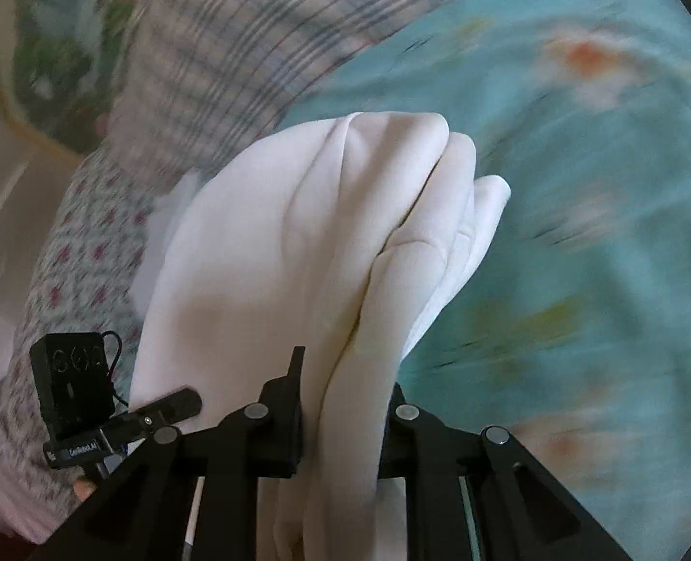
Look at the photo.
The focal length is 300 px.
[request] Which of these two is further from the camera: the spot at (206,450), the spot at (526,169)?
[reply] The spot at (526,169)
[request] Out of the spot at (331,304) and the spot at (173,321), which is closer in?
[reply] The spot at (331,304)
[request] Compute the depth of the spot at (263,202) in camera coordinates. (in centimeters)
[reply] 16.6 centimetres
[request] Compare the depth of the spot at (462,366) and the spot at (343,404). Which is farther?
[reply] The spot at (462,366)
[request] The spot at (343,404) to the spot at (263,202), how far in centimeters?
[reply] 12.8 centimetres
